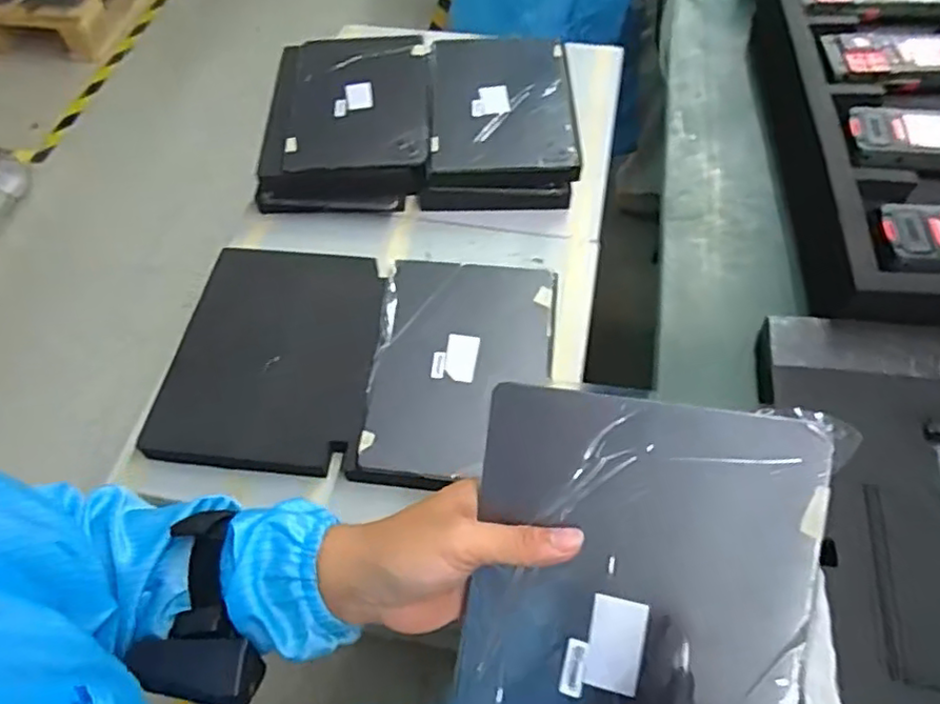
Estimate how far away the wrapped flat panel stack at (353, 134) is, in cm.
86.1
